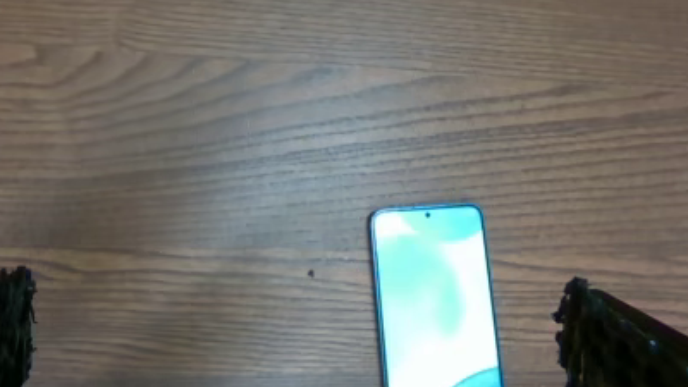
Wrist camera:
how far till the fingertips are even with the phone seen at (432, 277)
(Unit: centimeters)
approx. 19.8 centimetres
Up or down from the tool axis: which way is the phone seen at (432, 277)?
down
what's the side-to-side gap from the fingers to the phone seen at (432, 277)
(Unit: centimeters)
right: 8.1 centimetres
